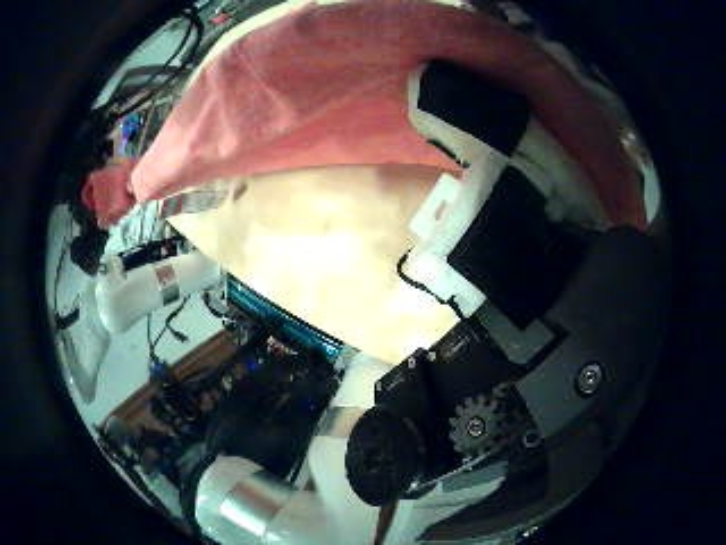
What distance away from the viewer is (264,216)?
0.218 m

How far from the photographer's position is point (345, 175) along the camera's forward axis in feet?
0.563

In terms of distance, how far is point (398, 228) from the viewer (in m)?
0.172

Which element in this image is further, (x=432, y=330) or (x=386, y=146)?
(x=432, y=330)

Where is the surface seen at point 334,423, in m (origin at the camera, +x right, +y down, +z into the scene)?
(-0.028, 0.185, 0.157)

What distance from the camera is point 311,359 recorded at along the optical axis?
34.3 cm

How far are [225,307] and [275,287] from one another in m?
0.292

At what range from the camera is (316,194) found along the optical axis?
18.7 cm

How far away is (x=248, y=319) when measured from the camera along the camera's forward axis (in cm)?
37.3

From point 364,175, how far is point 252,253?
0.204m

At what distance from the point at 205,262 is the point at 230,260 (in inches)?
5.13

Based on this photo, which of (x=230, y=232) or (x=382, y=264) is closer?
(x=382, y=264)

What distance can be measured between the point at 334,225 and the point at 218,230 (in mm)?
244

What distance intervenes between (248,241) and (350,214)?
0.177m

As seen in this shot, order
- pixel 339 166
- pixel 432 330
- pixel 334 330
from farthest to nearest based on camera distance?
pixel 334 330 > pixel 432 330 > pixel 339 166

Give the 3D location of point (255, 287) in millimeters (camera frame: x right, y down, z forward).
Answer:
(-177, 33, 266)

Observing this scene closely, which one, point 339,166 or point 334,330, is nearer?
point 339,166

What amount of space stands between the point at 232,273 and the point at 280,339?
0.180m

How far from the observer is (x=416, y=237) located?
0.557 ft

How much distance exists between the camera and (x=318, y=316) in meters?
0.239

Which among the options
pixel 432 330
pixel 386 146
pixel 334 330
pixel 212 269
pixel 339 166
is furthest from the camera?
pixel 212 269

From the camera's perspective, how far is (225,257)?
27.3 cm

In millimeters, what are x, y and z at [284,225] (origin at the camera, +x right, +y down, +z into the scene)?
(-97, -56, 213)
